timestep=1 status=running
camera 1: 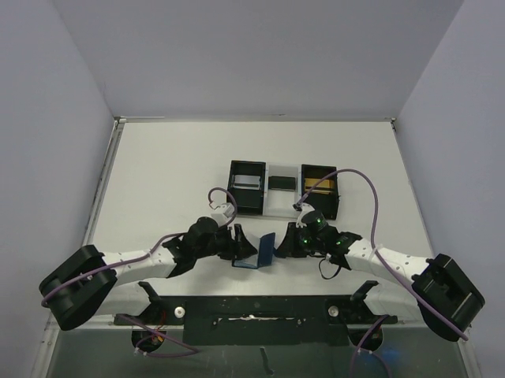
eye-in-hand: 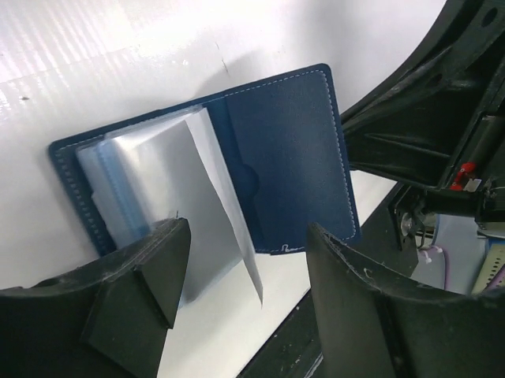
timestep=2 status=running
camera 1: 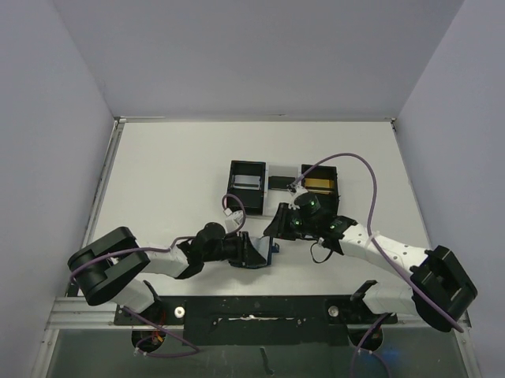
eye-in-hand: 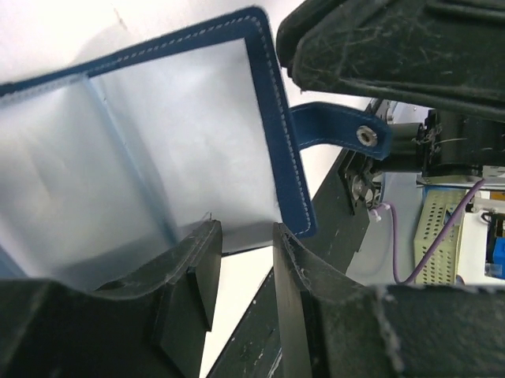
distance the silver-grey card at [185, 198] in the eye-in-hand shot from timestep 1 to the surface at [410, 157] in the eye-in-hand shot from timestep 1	13.7 centimeters
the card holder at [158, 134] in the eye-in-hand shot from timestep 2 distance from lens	13.0 centimeters
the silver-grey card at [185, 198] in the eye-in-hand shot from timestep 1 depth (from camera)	15.5 centimeters
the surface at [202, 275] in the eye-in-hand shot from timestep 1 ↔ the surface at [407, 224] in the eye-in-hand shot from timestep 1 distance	30.8 centimeters
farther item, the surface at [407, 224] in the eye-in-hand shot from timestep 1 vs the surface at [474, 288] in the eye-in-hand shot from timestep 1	The surface at [474, 288] in the eye-in-hand shot from timestep 1
